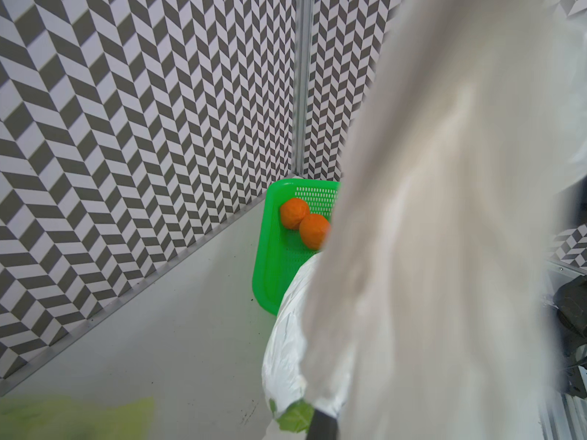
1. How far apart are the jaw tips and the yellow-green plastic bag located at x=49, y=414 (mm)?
430 millimeters away.
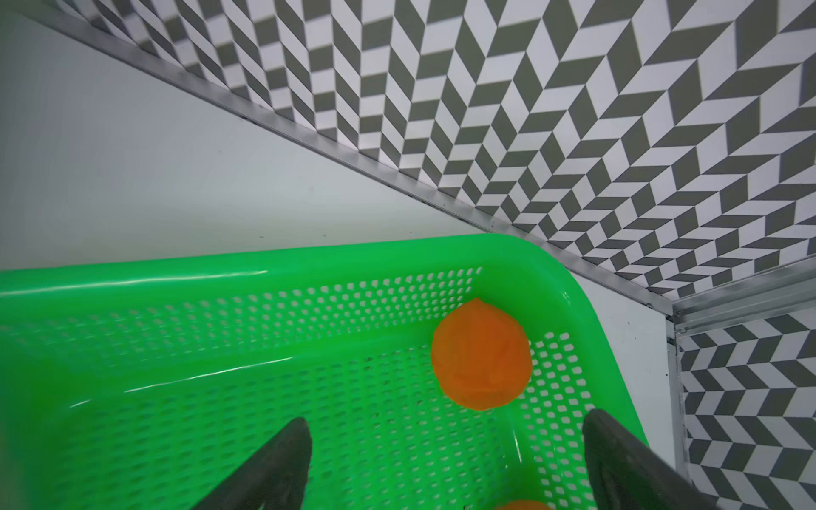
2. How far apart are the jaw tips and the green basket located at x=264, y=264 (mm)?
109 millimeters away.
